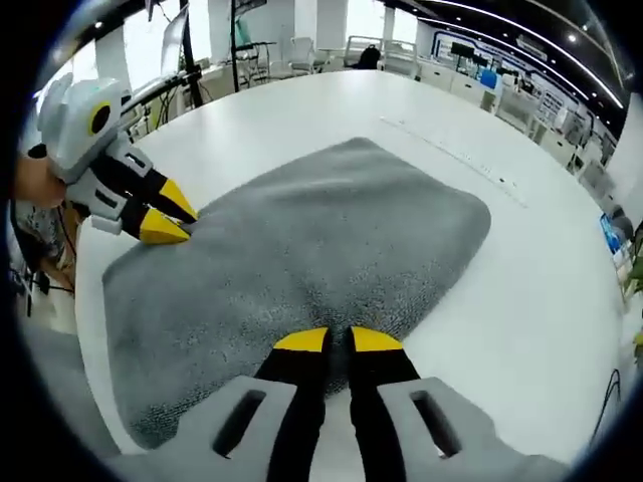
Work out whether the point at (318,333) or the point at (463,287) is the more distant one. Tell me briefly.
Looks like the point at (463,287).
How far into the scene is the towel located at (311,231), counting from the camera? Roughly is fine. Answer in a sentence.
It's 160 mm away.
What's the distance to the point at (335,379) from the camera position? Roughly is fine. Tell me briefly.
Looks like 101 mm.
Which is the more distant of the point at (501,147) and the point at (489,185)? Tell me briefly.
The point at (501,147), I'd say.
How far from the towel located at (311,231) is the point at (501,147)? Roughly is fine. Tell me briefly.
Straight line: 498 mm.
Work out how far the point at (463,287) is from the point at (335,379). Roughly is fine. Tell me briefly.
Roughly 122 mm in a straight line.
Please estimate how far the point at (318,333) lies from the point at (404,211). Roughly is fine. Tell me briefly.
Approximately 124 mm.
